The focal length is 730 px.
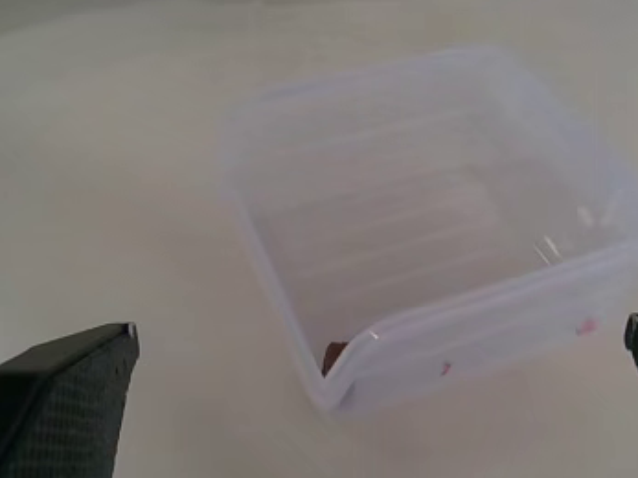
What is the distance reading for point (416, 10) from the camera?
0.34 metres

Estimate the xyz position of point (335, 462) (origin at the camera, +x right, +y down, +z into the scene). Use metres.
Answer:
(0.004, 0.053, 0.170)

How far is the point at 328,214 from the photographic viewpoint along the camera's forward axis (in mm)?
245

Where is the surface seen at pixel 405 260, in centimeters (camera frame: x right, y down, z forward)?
(2.8, 0.7, 23.2)

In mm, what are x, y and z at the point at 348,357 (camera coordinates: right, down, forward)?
(7, 28, 171)

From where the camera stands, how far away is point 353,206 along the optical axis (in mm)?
248

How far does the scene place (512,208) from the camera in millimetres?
249

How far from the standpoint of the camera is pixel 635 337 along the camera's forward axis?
0.10m

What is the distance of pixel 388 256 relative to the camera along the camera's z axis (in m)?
0.23

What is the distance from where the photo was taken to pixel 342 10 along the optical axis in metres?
0.34

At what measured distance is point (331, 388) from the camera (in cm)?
17.5

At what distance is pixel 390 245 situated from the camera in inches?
9.32
